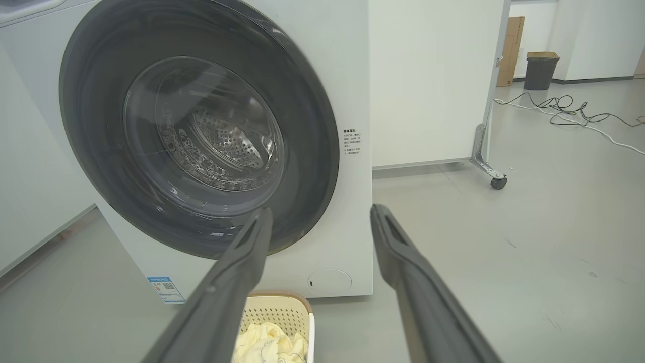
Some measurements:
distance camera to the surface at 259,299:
55.4cm
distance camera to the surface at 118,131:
43.2cm
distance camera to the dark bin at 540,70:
243.0cm
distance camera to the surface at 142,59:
37.0cm
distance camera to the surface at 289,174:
45.2cm
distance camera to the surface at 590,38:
229.2cm
